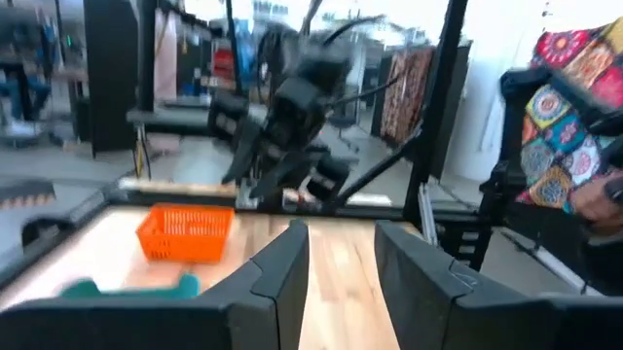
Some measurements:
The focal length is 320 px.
the teal basket @ <83, 290> lateral displacement from the jaws: 11.6 inches left
wrist image vertical delta from the gripper axis to the teal basket @ <83, 290>: 8.0 inches down
axial distance tip to the teal basket @ <83, 290>: 8.5 inches
